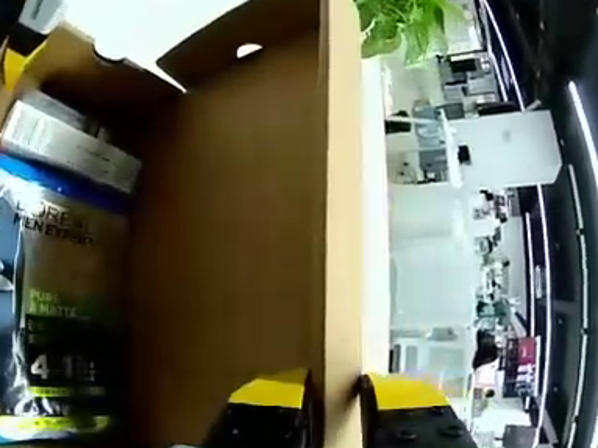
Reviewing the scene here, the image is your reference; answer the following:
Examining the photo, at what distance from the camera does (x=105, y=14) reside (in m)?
0.253

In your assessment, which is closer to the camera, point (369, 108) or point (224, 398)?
point (224, 398)

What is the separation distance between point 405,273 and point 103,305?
35.81 inches

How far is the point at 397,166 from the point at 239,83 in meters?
3.681

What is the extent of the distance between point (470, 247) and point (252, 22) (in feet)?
3.183

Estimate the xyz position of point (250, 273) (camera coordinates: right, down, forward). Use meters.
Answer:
(-0.026, 0.027, 0.175)

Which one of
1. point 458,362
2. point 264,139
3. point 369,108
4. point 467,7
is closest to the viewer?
point 264,139

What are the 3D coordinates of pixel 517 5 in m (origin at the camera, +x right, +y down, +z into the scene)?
(3.392, -3.542, 3.511)

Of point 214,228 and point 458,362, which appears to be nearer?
point 214,228

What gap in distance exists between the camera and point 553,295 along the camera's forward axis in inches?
172.12

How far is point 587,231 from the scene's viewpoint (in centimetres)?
329.7

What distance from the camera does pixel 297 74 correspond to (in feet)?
0.616

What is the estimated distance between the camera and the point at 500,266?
15.891ft

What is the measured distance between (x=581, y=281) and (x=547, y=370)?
187.0 centimetres

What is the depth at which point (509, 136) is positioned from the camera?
4.561 metres

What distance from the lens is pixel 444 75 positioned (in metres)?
5.279

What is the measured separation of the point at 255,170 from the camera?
0.619 ft

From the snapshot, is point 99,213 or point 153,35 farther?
point 153,35

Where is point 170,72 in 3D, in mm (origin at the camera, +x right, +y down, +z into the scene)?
(-106, -122, 233)

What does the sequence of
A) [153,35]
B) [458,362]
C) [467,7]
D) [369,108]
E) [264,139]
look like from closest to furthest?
1. [264,139]
2. [153,35]
3. [369,108]
4. [458,362]
5. [467,7]

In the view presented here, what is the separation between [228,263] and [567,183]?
575.6 centimetres

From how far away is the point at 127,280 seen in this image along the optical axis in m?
0.227

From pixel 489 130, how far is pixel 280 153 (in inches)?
227.30
